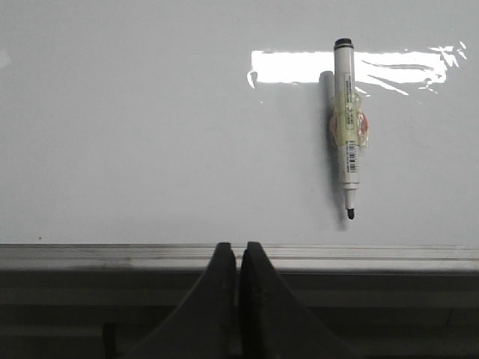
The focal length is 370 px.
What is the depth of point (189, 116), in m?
0.296
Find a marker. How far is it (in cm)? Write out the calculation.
Position in the image: (346, 114)
Opposite edges: (346, 38), (348, 217)
Size in the image = sqrt((348 - 346)^2 + (217 - 38)^2) = 179 px
True size: about 13.3 cm
Distance = focal length * true size / size in the image = 370 * 13.3 / 179 = 27.5 cm
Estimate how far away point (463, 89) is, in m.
0.312
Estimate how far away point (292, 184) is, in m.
0.288
